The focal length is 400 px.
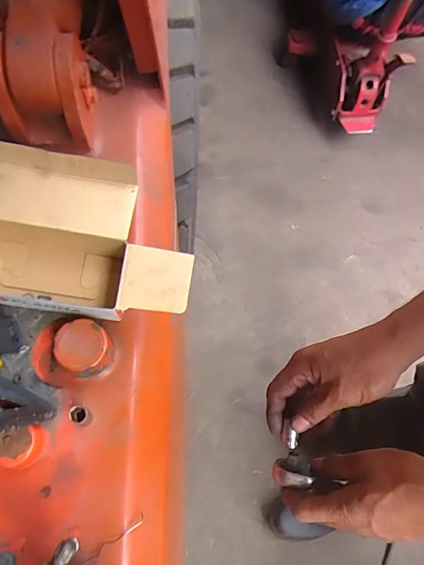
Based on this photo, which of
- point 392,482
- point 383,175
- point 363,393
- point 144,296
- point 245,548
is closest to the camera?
point 392,482

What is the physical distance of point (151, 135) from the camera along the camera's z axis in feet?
1.808

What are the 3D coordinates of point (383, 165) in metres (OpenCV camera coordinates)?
(0.565, -0.372, 1.460)

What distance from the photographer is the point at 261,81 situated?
161.1cm

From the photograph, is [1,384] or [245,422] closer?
[1,384]

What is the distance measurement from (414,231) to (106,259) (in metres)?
1.157

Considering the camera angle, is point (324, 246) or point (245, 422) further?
point (324, 246)

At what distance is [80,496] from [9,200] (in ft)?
1.031

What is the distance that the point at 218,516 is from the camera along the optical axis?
0.923 meters

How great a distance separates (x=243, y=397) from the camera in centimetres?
104.7

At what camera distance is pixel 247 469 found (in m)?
0.980

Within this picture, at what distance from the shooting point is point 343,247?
1.302m

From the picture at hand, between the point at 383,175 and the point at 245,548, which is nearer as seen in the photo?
the point at 245,548

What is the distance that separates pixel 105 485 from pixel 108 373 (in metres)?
0.118

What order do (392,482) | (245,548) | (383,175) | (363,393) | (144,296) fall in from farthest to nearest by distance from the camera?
(383,175)
(245,548)
(144,296)
(363,393)
(392,482)

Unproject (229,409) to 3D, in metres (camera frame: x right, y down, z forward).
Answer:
(0.046, 0.345, 1.036)

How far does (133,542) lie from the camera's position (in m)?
0.357

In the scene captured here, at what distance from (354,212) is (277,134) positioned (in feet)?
1.278

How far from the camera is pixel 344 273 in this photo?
125.9cm

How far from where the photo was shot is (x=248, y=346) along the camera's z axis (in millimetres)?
1130

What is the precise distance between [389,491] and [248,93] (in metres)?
1.514

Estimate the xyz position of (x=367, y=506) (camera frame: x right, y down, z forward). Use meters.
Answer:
(0.130, 0.189, 0.322)

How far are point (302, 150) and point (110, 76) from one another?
1077mm
